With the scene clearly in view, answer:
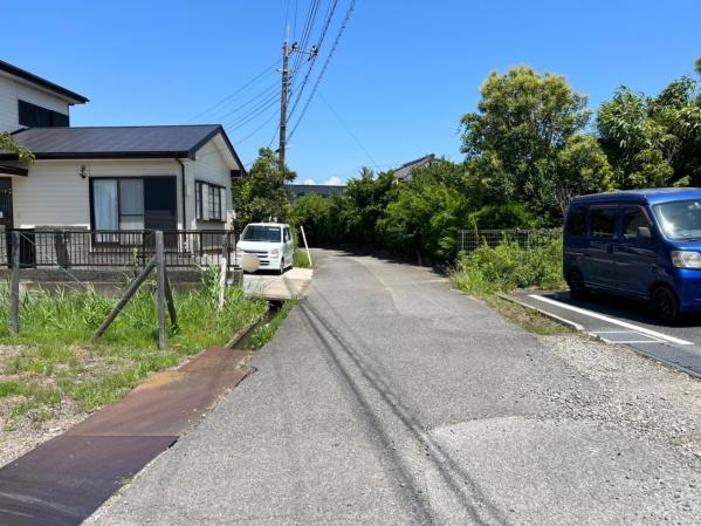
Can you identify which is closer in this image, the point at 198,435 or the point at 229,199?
the point at 198,435

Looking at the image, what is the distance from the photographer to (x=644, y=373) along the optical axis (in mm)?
6294

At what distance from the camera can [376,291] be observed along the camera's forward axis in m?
14.6

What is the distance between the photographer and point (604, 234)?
33.9ft

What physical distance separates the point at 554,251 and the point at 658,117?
614cm

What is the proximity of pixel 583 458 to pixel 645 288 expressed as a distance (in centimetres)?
590

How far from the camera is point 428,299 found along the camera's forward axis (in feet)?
42.0

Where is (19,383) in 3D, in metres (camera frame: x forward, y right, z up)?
(6.12, -3.33, -1.21)

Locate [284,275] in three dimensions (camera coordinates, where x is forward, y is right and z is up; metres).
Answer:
(18.94, -2.04, -0.40)

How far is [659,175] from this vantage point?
15524 mm

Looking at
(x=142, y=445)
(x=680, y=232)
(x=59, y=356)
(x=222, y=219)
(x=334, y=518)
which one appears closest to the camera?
(x=334, y=518)

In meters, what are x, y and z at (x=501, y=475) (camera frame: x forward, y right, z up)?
(3.90, 0.97, -1.36)

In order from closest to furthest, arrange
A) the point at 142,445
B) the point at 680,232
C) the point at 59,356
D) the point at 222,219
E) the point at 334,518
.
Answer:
1. the point at 334,518
2. the point at 142,445
3. the point at 59,356
4. the point at 680,232
5. the point at 222,219

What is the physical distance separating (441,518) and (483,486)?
50 cm

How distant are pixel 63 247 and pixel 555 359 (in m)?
9.99

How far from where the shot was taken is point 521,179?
17183 millimetres

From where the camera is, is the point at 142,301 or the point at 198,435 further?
the point at 142,301

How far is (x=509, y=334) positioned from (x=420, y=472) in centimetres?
506

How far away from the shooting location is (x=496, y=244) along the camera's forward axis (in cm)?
1607

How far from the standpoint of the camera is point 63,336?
327 inches

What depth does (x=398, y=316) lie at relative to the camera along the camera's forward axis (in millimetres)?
10507

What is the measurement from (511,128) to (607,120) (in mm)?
2605

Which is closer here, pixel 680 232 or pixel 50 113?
pixel 680 232
